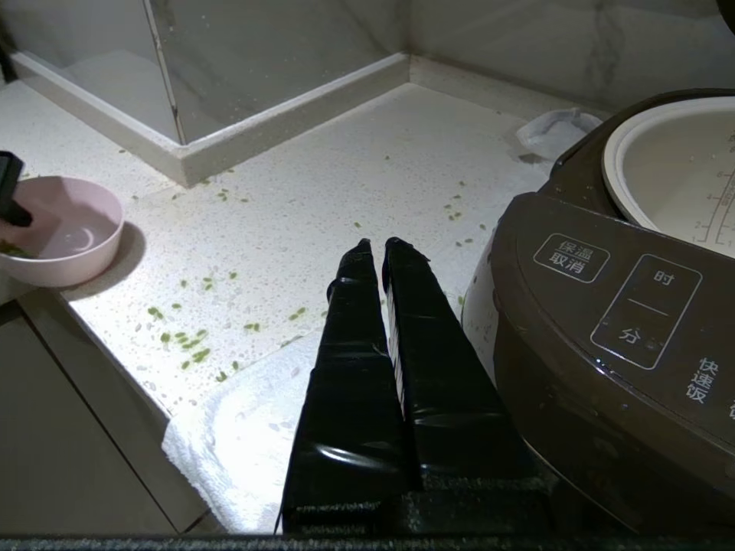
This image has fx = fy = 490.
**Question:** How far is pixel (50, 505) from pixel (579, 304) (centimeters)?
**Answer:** Roughly 78.9 centimeters in a straight line.

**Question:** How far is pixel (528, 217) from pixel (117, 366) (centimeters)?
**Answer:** Roughly 36.1 centimeters in a straight line.

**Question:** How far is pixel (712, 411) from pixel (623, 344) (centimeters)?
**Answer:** Roughly 2.8 centimeters in a straight line.

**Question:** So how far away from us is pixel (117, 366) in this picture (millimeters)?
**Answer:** Depth: 407 millimeters.

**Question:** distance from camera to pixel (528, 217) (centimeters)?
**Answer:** It's 19.7 centimeters away.

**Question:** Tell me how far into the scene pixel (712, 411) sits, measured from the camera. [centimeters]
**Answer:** It's about 13.5 centimeters away.

